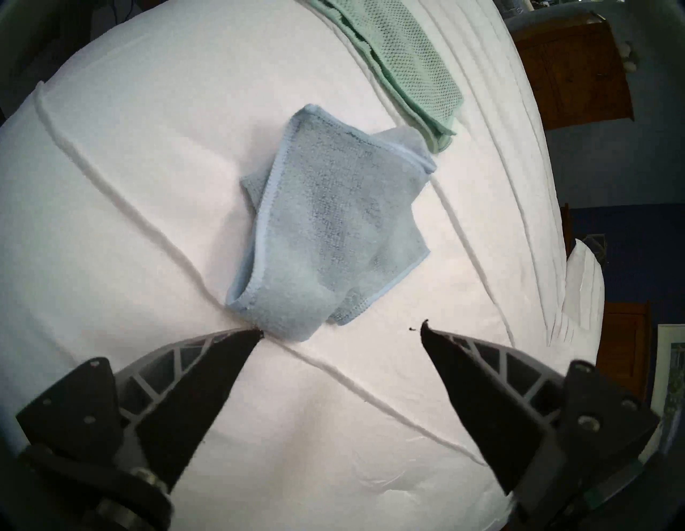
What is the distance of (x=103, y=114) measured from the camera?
0.103 m

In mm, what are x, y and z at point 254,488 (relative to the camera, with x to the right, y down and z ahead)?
(-53, 144, 140)

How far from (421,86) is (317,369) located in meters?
0.296

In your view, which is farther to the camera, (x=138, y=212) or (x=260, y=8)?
(x=260, y=8)

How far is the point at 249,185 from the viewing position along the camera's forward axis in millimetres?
147

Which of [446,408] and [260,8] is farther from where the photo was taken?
[446,408]

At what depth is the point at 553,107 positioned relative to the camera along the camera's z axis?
1309mm

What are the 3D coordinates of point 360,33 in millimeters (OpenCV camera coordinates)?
(19, -201, 204)

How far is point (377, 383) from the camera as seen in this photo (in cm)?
20.7

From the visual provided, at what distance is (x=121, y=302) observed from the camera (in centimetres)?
10.8

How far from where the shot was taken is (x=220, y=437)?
0.131 meters

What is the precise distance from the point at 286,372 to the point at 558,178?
2.819m

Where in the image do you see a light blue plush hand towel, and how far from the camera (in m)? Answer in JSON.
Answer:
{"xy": [326, 229], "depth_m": 0.159}

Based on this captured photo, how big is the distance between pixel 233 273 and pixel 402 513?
1.055 ft

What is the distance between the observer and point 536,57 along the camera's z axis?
114.8 cm

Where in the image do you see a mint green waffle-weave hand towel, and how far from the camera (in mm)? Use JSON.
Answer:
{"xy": [401, 56], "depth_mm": 239}

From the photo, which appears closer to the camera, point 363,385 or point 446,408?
point 363,385

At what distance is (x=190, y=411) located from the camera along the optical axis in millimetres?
67

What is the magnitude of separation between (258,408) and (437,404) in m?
0.216
